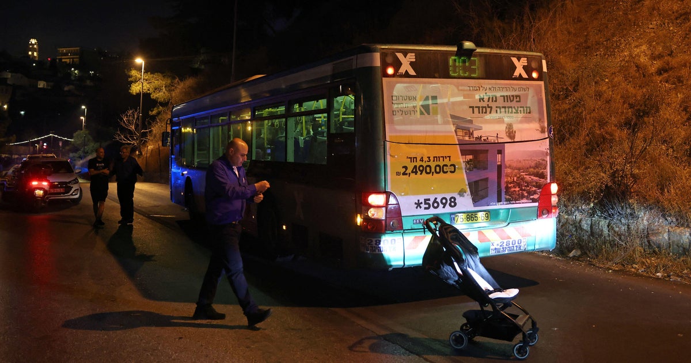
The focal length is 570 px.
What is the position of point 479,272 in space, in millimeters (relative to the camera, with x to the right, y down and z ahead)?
(1210, 820, 5160)

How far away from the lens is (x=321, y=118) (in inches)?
289

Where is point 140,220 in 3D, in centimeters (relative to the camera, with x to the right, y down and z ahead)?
(-499, 95, 1393)

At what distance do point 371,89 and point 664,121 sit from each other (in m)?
8.24

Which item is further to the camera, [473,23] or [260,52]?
[260,52]

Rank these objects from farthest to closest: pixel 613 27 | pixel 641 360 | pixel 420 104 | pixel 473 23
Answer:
pixel 473 23
pixel 613 27
pixel 420 104
pixel 641 360

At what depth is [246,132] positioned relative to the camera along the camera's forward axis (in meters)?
9.84

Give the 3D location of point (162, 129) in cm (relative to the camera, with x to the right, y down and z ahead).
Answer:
(-1440, -406, 4497)

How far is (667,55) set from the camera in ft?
44.8

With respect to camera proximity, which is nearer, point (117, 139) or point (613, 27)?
point (613, 27)

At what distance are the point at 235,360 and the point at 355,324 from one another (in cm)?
153

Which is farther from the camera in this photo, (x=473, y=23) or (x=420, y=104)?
(x=473, y=23)

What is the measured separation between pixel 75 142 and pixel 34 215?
59.4m

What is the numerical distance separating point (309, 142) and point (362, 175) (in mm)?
1589

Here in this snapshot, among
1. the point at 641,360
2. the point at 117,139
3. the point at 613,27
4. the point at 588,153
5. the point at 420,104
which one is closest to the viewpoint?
the point at 641,360

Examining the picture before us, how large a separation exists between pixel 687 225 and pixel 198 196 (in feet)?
29.9

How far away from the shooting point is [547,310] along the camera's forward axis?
20.8 ft

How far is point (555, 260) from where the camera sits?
29.7 ft

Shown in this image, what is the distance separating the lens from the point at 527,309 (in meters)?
6.40

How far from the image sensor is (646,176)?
416 inches

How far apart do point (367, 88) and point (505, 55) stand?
1.98 meters

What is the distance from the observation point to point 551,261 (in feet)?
29.4

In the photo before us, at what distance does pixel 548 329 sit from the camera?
18.7 ft
